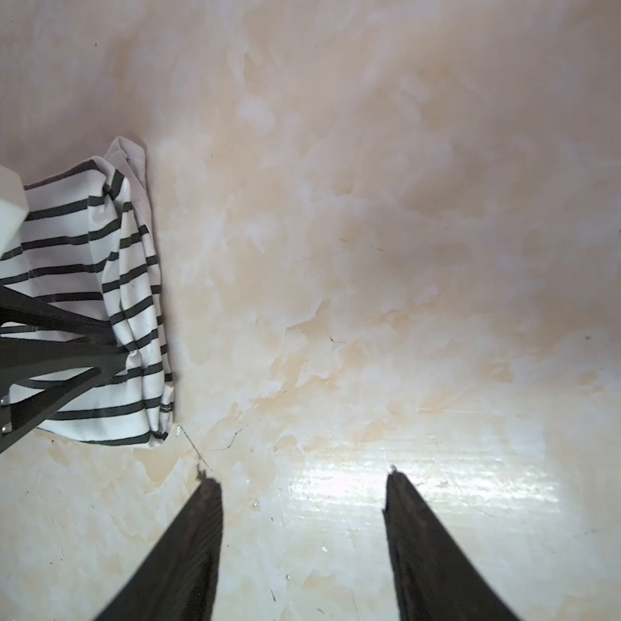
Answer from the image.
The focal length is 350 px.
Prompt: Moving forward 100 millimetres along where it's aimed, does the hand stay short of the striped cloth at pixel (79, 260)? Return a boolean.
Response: true

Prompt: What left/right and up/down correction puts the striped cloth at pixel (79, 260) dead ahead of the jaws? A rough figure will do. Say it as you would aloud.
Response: left one hundred fifty millimetres, up one millimetre

